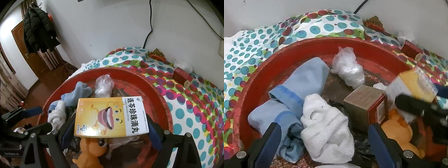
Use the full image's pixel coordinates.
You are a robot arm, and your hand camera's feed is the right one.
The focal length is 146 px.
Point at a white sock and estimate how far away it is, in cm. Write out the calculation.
Pixel: (325, 132)
Edges: (303, 129), (349, 128)
Size in pixels = √((349 - 303)² + (129 - 128)²) = 46 px
True size ≈ 4.4 cm
Distance = focal length · true size / size in pixels = 146 · 4.4 / 46 = 14.0 cm
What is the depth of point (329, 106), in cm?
15.2
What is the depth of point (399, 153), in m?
0.07
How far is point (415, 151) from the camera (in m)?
0.14
